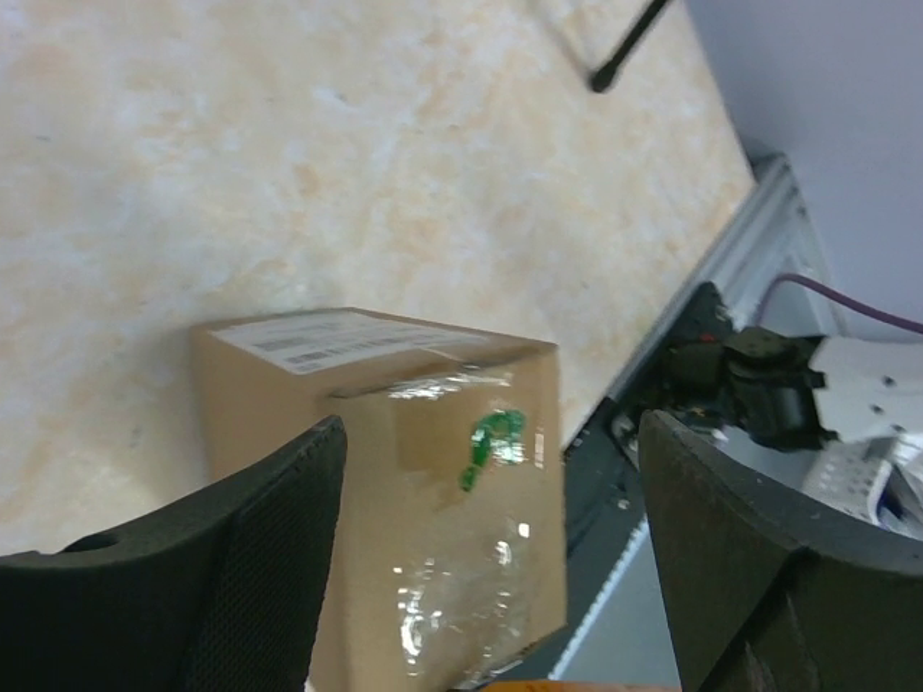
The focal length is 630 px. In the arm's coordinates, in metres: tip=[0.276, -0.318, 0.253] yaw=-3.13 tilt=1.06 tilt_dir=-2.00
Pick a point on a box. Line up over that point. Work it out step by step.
Box: at (446, 594)
Spot straight below the gripper: (385, 413)
Gap right in the picture ≈ 0.026 m
Gap up in the picture ≈ -0.063 m
Picture right, in the arm's axes = (cos(yaw), sin(yaw)) = (cos(-3.13), sin(-3.13)) = (-1.000, -0.012)
Picture up, in the arm's axes = (-sin(yaw), cos(yaw)) = (0.012, -1.000)
Move = gap right × picture right + gap up × picture up = 0.026 × (-1.000, -0.012) + (-0.063) × (0.012, -1.000) = (-0.027, 0.063) m
New position = tip + move = (0.276, -0.318) + (-0.027, 0.063) = (0.249, -0.255) m
Distance to move = √((-0.027)² + 0.063²) = 0.069 m
Lined up to begin with (within 0.02 m)? 0.069 ≥ 0.02, so no
